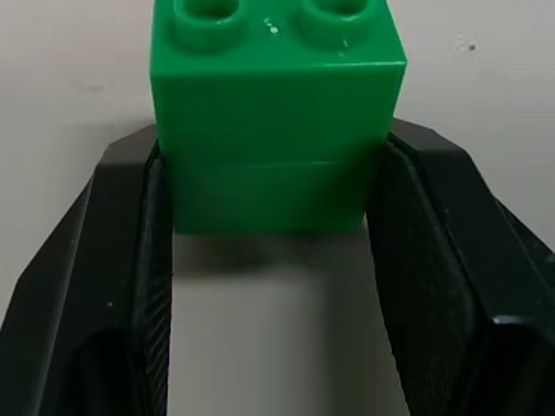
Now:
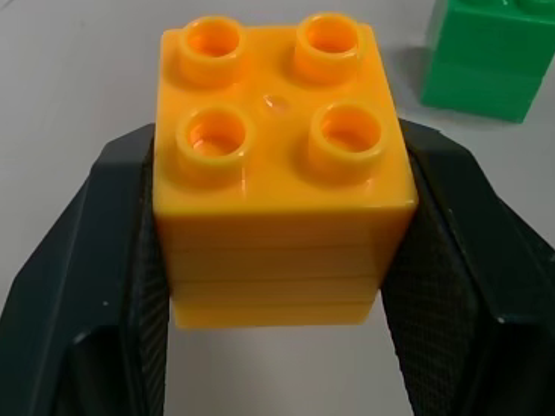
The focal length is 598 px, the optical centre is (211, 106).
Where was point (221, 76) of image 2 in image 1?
moved
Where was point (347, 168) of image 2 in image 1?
moved
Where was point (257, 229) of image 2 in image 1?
moved
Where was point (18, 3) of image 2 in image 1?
out of view
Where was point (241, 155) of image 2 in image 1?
moved
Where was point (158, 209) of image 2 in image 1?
on the gripper
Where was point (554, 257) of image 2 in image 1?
on the gripper
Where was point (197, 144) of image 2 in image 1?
moved
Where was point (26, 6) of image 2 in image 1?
out of view
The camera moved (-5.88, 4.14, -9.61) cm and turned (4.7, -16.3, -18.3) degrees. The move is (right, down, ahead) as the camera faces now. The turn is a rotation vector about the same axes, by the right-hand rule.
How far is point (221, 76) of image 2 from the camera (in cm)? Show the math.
In image 1: it moved, so can't triangulate
Estimated depth ≈ 8.3 cm
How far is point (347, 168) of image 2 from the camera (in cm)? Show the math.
In image 1: it moved, so can't triangulate
Estimated depth ≈ 7.1 cm
